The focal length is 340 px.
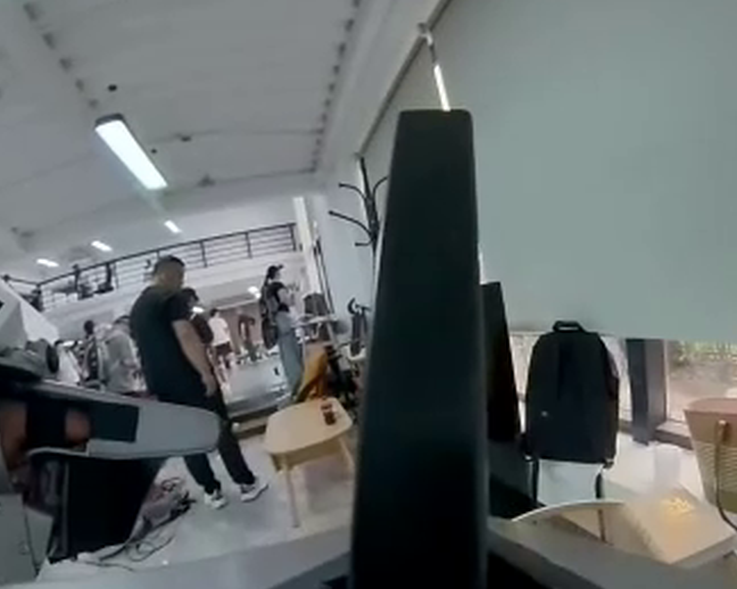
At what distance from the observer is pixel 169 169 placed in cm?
370.7

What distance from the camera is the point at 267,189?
4489 mm

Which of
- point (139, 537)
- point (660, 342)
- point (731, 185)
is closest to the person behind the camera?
point (731, 185)

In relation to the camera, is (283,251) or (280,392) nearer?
(280,392)

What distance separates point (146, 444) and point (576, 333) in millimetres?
1255

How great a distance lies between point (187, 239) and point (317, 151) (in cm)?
229.2

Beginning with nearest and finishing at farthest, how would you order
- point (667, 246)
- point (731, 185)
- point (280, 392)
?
point (731, 185) < point (667, 246) < point (280, 392)

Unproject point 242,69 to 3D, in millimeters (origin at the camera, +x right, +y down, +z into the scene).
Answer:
(-1023, -1750, 2489)

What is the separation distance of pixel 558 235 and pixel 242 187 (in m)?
4.129

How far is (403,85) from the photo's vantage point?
2367mm

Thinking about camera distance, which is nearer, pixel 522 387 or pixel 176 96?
pixel 522 387

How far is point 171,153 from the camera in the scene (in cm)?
342.2

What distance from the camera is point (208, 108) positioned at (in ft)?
9.378

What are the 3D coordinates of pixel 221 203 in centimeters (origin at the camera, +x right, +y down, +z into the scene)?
(-186.7, -116.2, 432.8)

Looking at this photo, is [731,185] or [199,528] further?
[199,528]

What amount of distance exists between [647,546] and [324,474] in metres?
2.308

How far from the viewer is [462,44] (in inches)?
62.62

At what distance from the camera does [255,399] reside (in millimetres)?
4343

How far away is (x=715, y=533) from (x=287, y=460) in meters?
1.825

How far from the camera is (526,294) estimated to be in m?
1.439

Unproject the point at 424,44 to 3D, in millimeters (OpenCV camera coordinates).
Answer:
(294, -1622, 1988)

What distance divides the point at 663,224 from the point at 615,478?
31.66 inches

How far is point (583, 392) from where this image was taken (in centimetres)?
99.2
